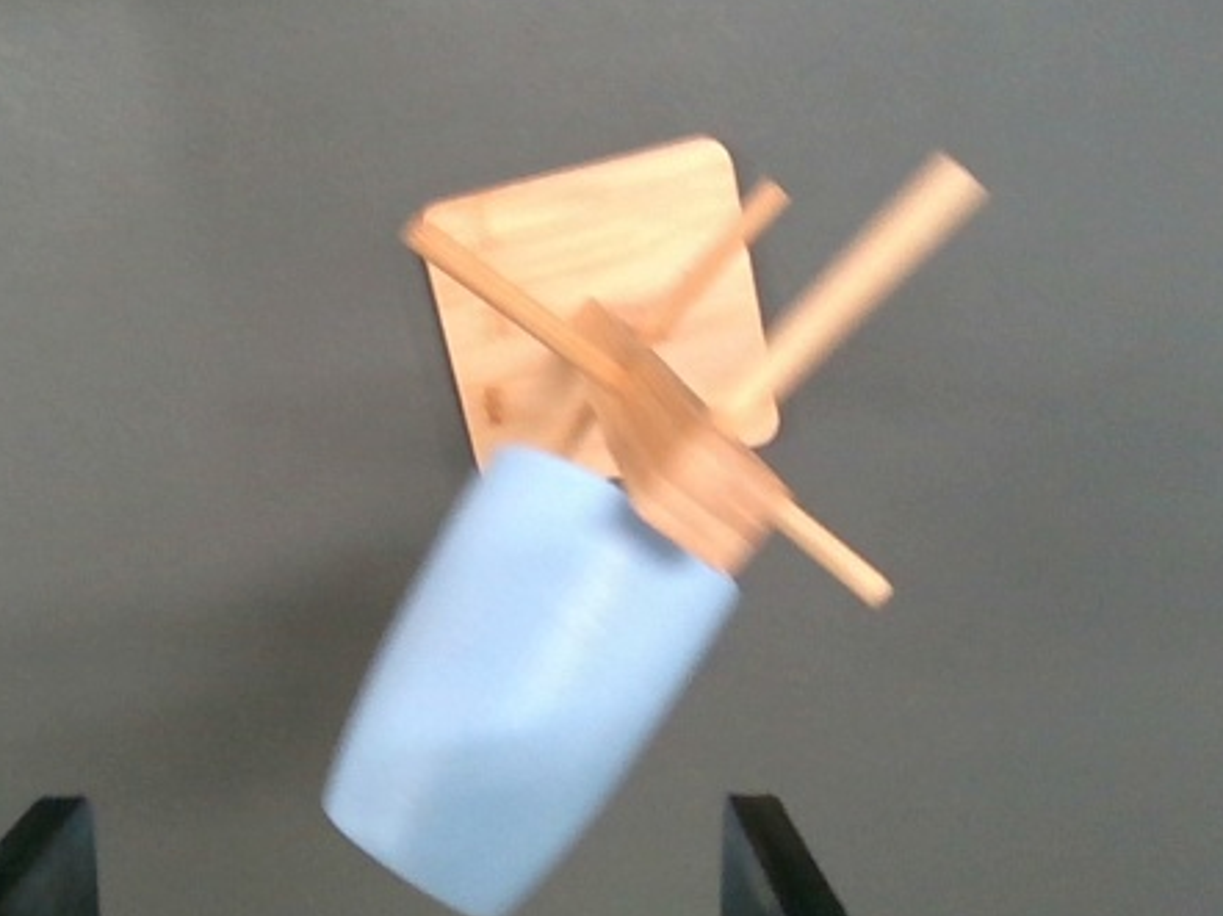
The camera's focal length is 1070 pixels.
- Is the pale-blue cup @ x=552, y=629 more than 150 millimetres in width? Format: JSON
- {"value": false}
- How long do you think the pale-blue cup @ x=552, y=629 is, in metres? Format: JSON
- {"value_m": 0.107}
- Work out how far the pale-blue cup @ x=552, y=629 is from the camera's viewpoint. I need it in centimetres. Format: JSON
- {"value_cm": 25.2}
